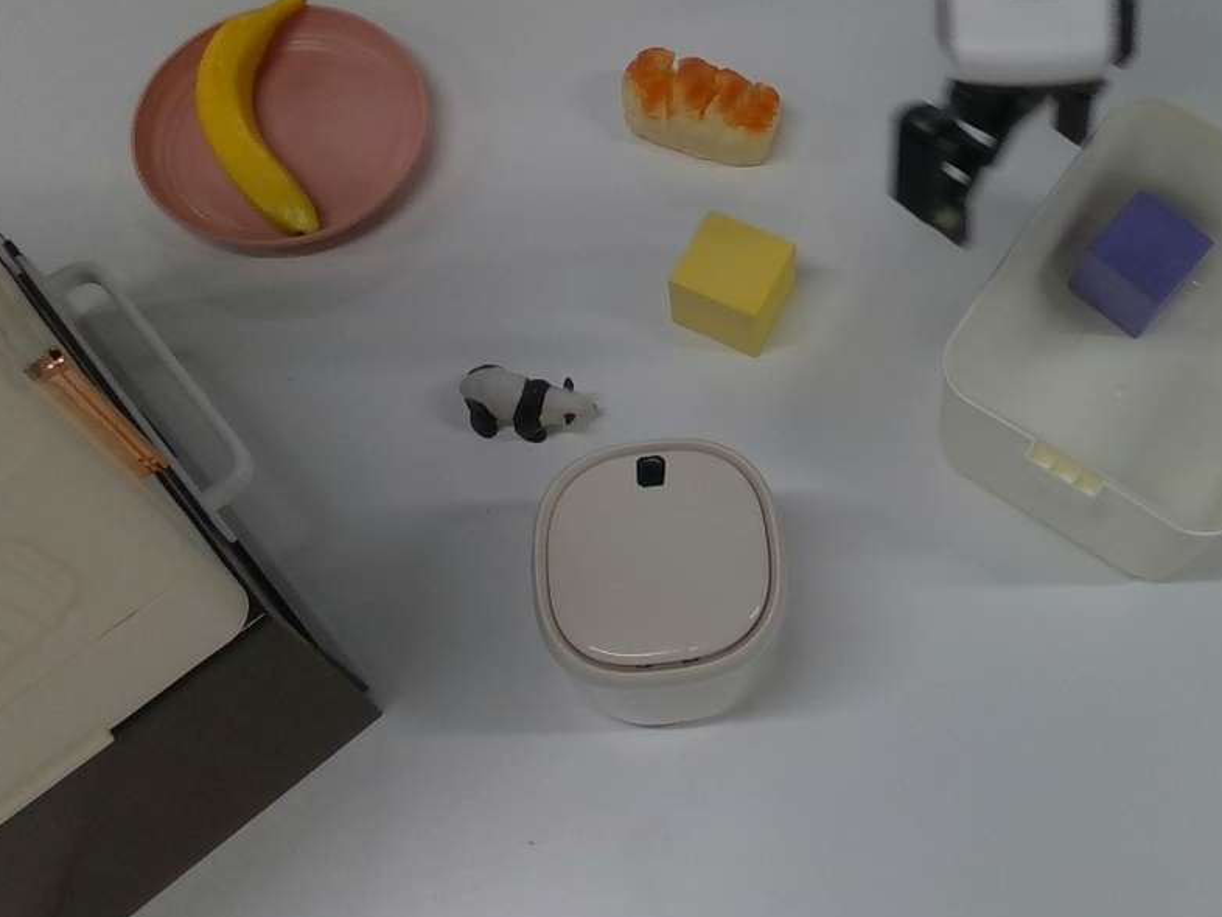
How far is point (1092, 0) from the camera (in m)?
0.533
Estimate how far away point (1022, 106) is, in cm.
64.9
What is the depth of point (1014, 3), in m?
0.536
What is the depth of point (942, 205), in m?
0.688
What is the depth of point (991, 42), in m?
0.534
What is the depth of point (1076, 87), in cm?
68.2
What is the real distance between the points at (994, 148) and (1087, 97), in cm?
8.6
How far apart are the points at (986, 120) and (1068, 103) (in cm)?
9.8
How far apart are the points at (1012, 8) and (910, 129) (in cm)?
11.2
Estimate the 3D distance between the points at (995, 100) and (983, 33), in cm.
11.2
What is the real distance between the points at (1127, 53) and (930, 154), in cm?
14.3
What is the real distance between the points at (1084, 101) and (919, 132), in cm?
12.9
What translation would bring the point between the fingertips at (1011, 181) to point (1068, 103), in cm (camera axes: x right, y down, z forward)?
2.9, -4.0, -1.0
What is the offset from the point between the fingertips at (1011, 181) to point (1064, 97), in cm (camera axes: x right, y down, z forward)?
2.6, -4.3, -1.1
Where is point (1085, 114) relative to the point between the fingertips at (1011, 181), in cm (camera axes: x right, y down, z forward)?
3.7, -3.3, -1.6
